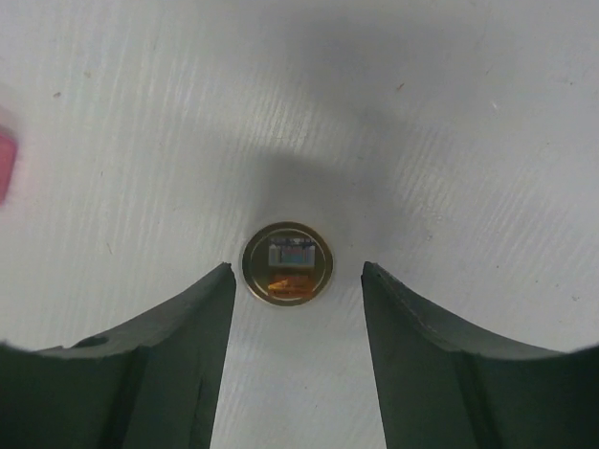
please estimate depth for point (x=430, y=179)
Looks like 5.9 in.

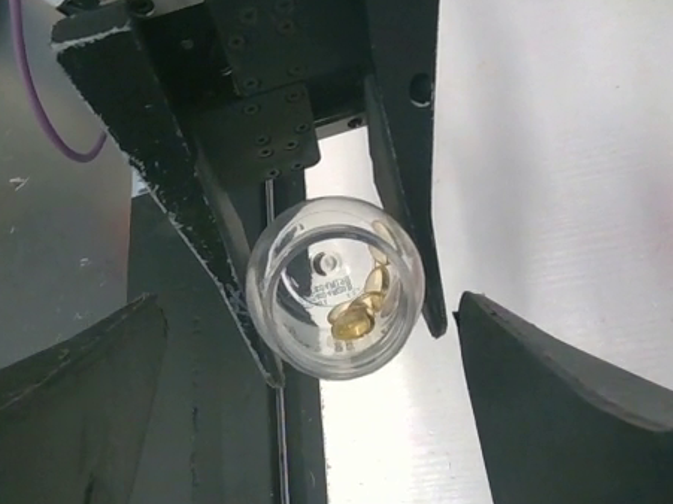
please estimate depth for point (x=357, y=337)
Looks like 5.8 in.

